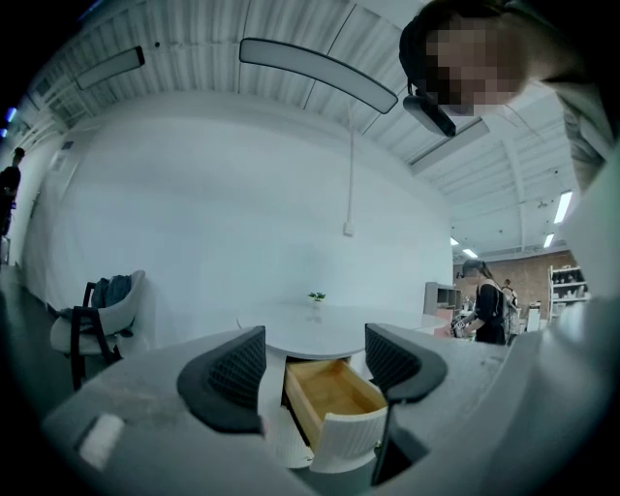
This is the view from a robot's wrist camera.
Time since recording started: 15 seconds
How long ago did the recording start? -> It started 15 seconds ago.
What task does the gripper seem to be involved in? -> Opening or closing a drawer
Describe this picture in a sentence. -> A wide fisheye view from a gripper shows an open wooden drawer under a white table with a small plant on it, in a white-walled room with a few people around.
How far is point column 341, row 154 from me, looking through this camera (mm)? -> 1175mm.
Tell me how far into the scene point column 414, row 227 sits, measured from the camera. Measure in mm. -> 1383mm.
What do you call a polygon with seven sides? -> A heptagon
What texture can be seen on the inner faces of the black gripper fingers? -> They have a fine, textured grid-like pattern.
